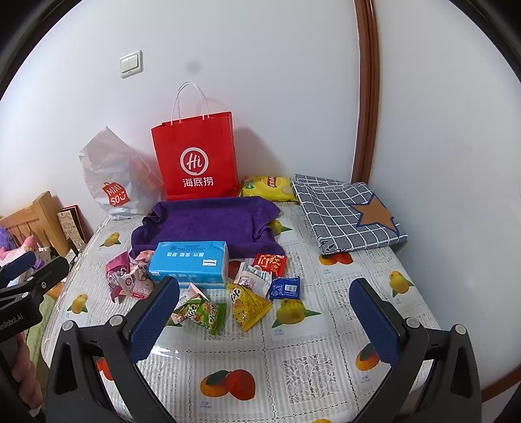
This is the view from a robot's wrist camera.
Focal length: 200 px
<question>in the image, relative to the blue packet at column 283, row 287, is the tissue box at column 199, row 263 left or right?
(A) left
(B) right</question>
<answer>A</answer>
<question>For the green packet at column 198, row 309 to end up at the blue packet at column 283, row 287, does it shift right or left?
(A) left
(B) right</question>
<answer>B</answer>
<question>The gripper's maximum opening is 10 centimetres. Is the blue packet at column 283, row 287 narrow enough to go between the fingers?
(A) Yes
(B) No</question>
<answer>A</answer>
